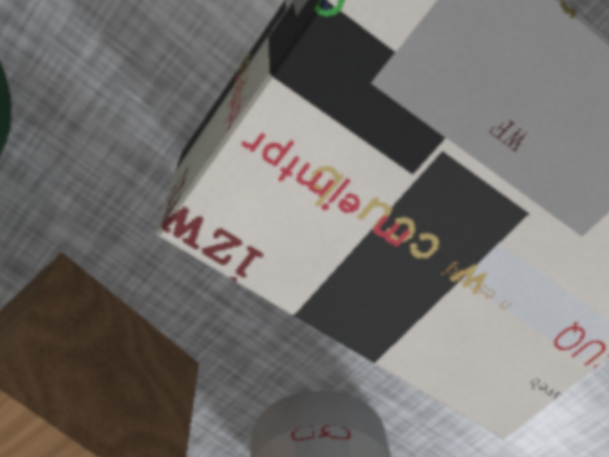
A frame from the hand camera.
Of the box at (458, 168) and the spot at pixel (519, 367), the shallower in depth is the box at (458, 168).
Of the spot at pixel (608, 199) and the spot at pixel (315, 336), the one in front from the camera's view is the spot at pixel (608, 199).
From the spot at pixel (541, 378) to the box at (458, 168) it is 6cm.
